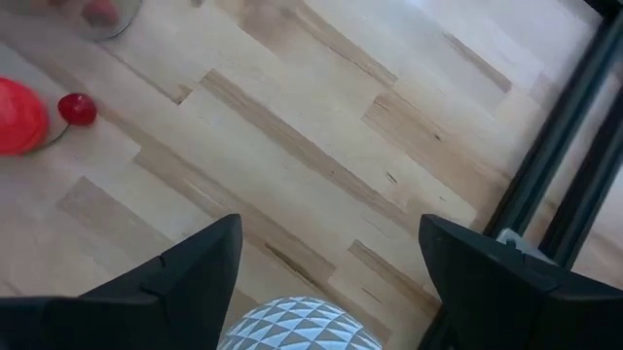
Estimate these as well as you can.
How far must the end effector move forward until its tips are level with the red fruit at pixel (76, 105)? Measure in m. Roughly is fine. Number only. 0.14
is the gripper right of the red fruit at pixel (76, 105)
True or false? True
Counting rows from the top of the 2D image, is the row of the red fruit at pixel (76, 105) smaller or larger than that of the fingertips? Smaller
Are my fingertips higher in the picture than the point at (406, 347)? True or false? True
